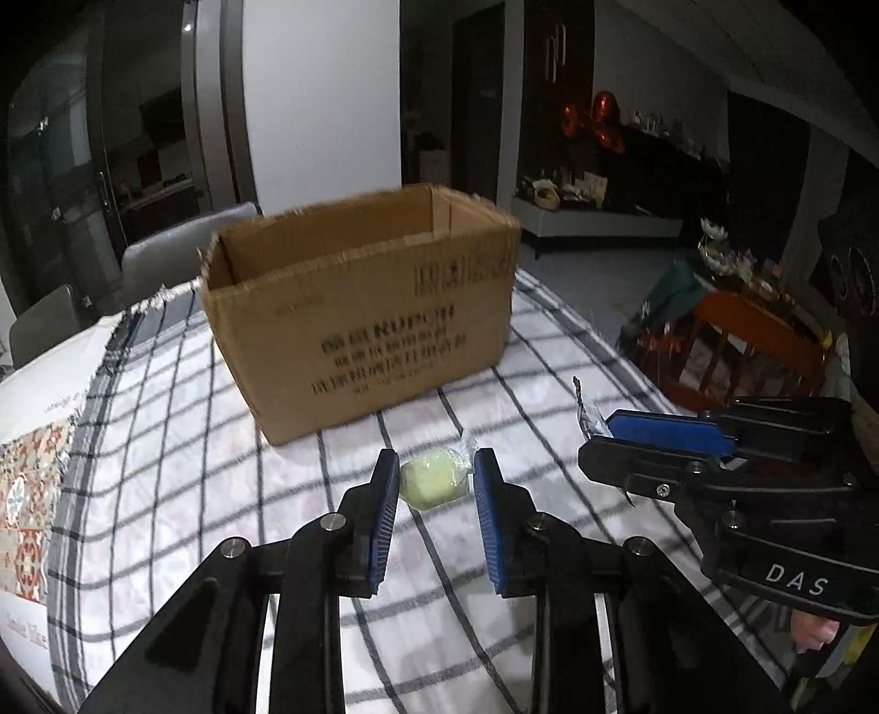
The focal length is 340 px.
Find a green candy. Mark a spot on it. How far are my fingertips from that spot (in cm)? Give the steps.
Where the fingertips would meet: pixel (435, 461), depth: about 13.1 cm
Green candy: pixel (434, 483), depth: about 11.7 cm
Forward = object depth - fingertip depth = 11.7 - 13.1 = -1.4 cm
Right of the fingertips: about 0.0 cm
Down from the fingertips: about 0.4 cm
Distance = sqrt(forward^2 + right^2 + down^2) = sqrt((-1.4)^2 + 0.0^2 + 0.4^2) = 1.5 cm
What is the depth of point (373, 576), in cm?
6.9
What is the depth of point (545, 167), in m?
2.123
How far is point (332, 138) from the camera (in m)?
1.027
